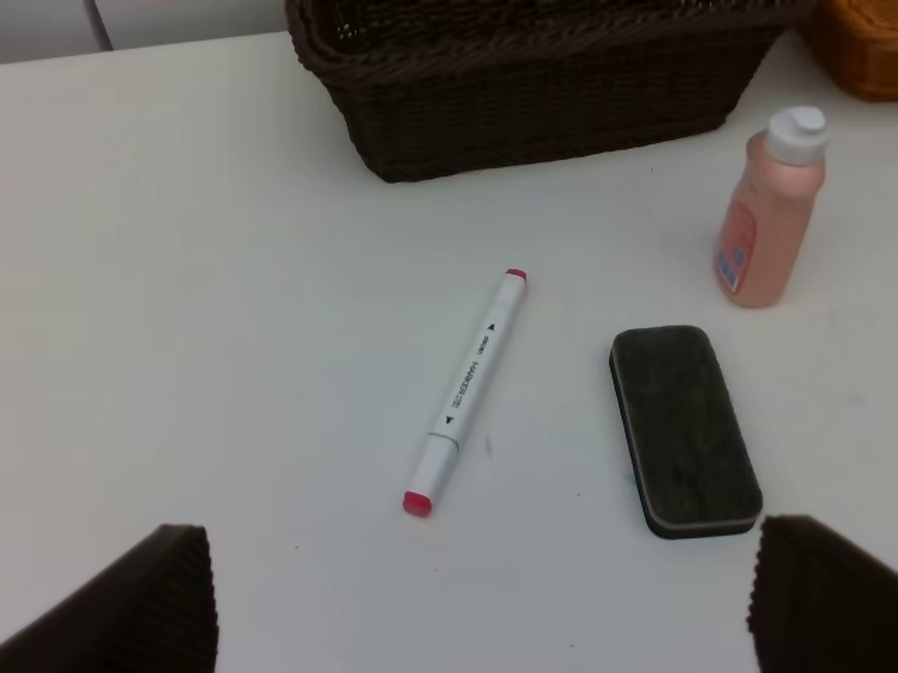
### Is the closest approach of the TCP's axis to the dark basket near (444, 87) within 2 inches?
yes

